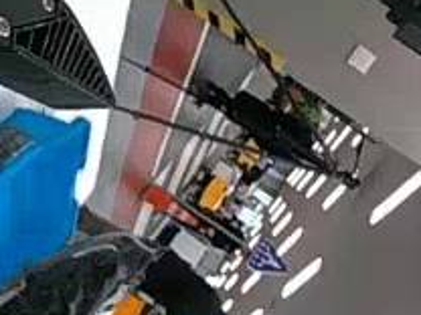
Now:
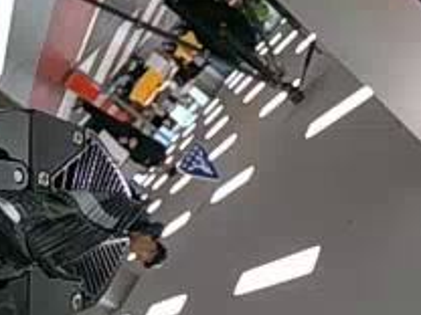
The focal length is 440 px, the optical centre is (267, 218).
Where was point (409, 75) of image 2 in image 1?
out of view
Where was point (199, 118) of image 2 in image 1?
[265, 216]
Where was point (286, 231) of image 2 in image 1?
out of view
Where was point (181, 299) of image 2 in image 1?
out of view
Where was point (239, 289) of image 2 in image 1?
out of view
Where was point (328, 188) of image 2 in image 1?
[400, 272]
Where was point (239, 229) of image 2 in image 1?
out of view
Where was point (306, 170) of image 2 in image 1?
[375, 256]
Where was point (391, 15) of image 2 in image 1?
out of view
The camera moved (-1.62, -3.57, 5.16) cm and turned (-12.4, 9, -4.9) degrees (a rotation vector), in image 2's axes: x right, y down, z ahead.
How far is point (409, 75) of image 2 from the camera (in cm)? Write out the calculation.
Same point in image 1: out of view, so can't triangulate
Depth by eye ~ 252.7 cm
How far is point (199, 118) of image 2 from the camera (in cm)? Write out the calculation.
Same point in image 1: (265, 216)
Lens distortion: small
Corrected for the turn = (265, 216) rotated by (12.4, -9, 4.9) degrees = (199, 115)
Shift in y = 115 - 118 = -3 px, too small to triangulate
Depth by eye ~ 951.1 cm
